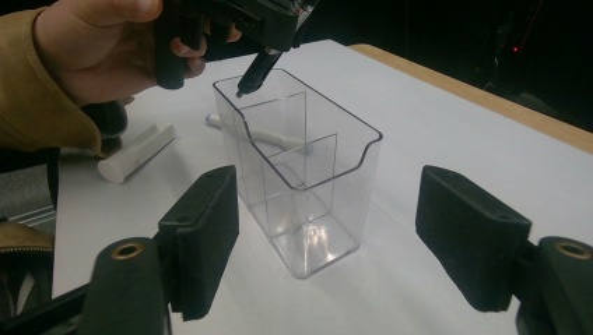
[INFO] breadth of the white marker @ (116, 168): 0.022 metres
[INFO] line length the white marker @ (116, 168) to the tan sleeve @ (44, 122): 0.065 metres
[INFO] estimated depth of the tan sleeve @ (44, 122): 0.249 metres
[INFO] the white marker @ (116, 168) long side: 0.089 metres
